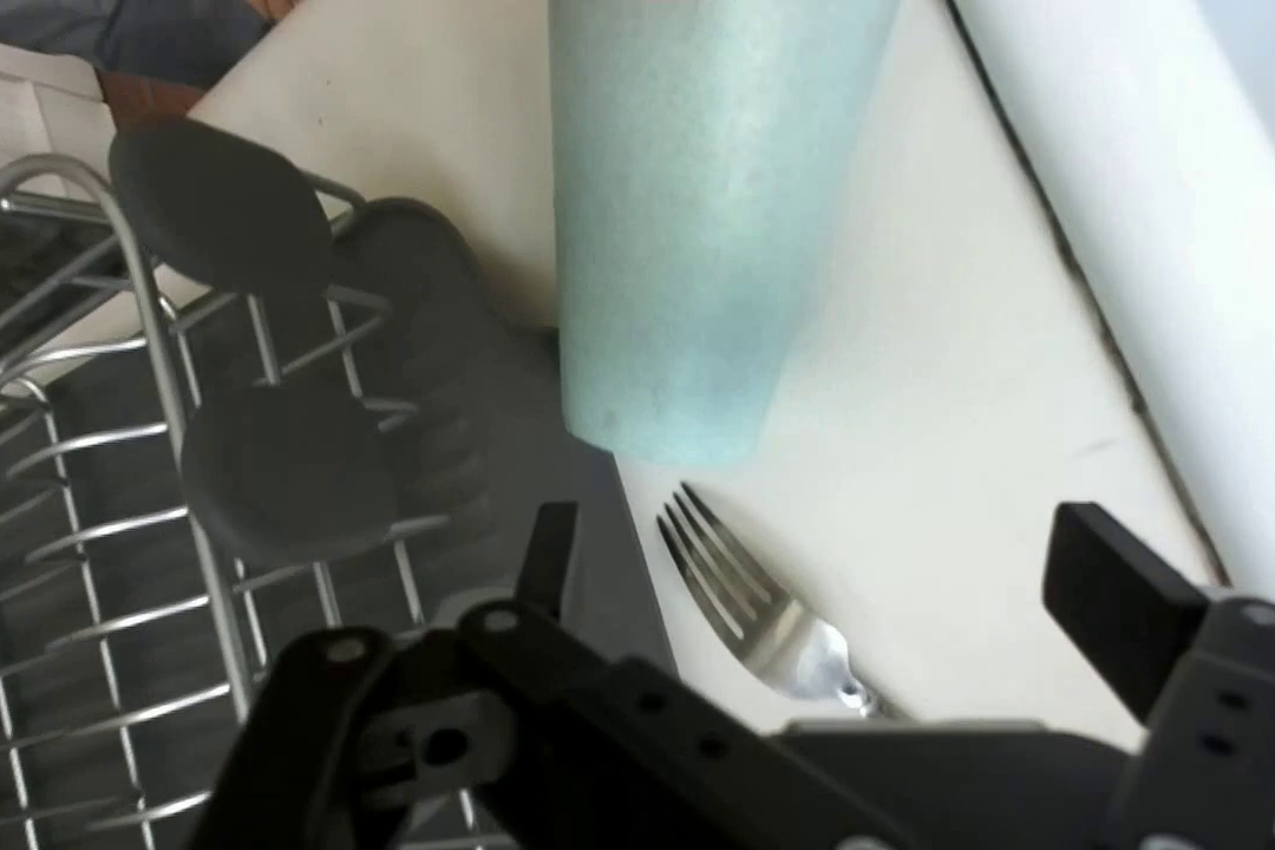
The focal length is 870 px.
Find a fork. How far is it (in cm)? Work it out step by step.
Pixel: (766, 631)
Edge pixels: (738, 658), (796, 598)
Apparent size = √((796 - 738)² + (658 - 598)²) = 83 px
Real size ≈ 2.5 cm
Depth = focal length · real size / apparent size = 870 · 2.5 / 83 = 26.2 cm
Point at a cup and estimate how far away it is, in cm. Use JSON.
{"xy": [706, 235], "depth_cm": 19.6}
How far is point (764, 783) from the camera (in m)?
0.078
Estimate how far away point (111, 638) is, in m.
0.342
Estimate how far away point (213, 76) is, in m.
1.197
